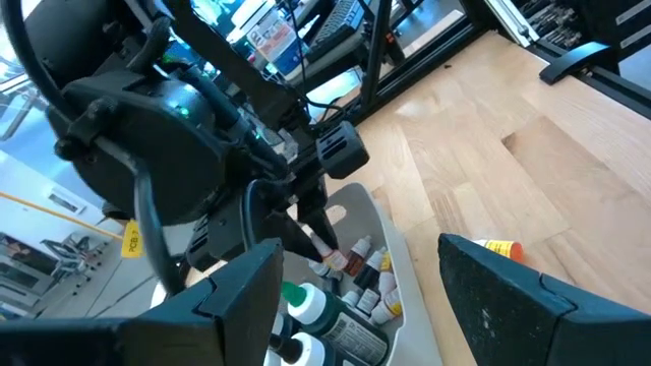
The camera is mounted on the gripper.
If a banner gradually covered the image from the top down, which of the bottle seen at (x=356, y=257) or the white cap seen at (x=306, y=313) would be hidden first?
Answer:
The bottle
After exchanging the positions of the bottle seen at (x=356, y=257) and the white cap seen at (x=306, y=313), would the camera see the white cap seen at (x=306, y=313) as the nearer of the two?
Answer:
No
